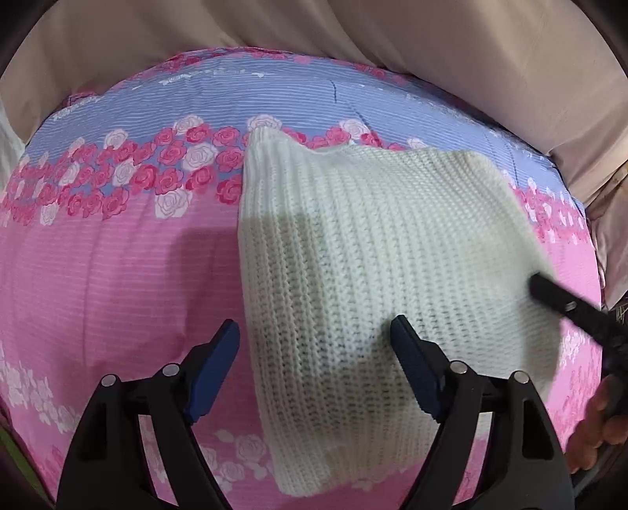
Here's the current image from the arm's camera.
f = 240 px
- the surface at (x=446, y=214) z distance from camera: 14.6 cm
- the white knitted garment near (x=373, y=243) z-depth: 12.5 cm
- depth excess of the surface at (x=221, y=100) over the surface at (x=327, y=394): 13.5 cm
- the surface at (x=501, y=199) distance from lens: 15.0 cm
